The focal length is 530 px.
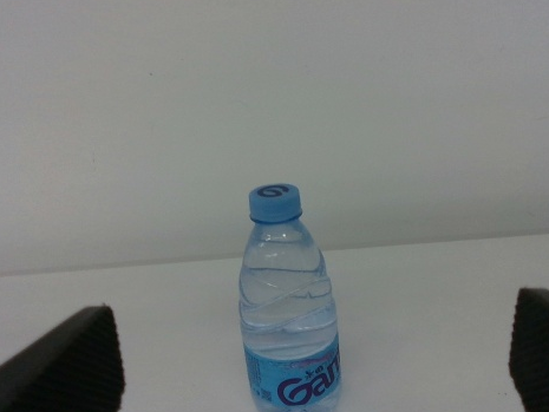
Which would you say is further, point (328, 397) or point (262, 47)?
point (262, 47)

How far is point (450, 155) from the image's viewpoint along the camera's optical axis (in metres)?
0.609

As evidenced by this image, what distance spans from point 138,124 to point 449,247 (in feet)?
1.205

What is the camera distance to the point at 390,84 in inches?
22.81

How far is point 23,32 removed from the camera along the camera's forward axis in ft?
1.840

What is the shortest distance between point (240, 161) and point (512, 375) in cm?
51.0

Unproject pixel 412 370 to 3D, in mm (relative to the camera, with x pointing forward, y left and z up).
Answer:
(405, -105, -125)

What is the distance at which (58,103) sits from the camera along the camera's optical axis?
588mm

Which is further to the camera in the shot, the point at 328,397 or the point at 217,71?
the point at 217,71

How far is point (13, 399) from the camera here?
82 millimetres

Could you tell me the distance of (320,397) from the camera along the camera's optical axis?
1.131 feet

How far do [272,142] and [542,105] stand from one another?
30.3 cm

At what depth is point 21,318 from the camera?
52.8 cm

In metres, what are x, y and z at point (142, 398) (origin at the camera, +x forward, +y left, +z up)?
(0.405, 0.099, -0.145)

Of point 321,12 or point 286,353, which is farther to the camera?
point 321,12

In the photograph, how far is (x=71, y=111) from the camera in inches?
23.27

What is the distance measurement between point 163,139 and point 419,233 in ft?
1.059

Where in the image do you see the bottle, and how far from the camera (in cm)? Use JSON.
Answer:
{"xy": [288, 303], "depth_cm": 31.9}
